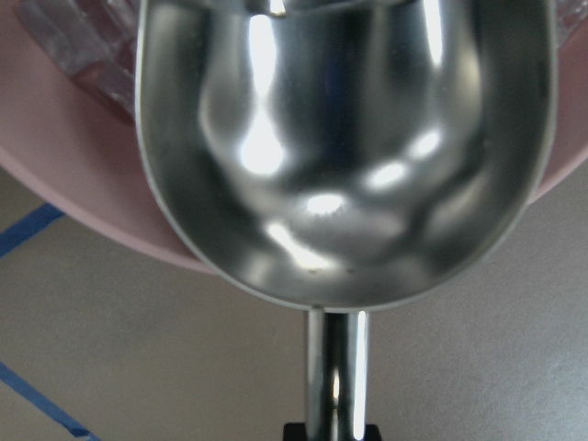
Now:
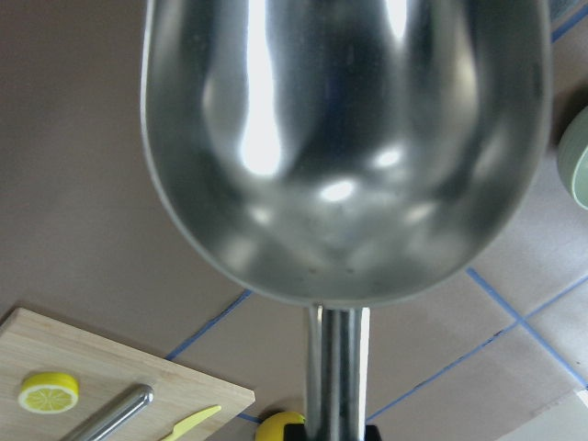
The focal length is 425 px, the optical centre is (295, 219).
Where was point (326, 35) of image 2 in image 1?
moved
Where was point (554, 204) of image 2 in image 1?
out of view
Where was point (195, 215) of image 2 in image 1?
moved
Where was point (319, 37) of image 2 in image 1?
moved
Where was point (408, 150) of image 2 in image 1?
moved
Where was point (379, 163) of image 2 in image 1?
moved
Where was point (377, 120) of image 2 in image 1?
moved
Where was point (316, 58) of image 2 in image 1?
moved
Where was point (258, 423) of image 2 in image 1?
out of view
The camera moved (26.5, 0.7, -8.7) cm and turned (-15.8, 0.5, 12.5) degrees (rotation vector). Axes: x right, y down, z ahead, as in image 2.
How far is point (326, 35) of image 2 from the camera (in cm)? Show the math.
In image 1: it moved, so can't triangulate
Depth by eye ≈ 12.4 cm
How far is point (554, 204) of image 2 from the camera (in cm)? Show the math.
In image 1: out of view, so can't triangulate
Depth by eye ≈ 51.5 cm
